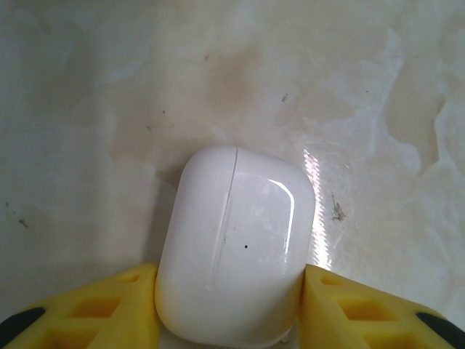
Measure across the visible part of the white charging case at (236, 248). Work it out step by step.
Actual size ≈ 4.2 cm
Edges: (167, 235), (305, 262)
Apparent size = √((305 − 167)² + (262 − 235)²) = 141 px
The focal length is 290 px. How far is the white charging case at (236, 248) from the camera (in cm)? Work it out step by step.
Depth = focal length × actual size / apparent size = 290 × 4.2 / 141 = 8.6 cm
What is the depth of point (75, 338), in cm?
5.6
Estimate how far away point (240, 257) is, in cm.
8.0
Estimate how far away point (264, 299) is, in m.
0.079
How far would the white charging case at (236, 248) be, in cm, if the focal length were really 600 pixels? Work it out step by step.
Depth = focal length × actual size / apparent size = 600 × 4.2 / 141 = 17.9 cm
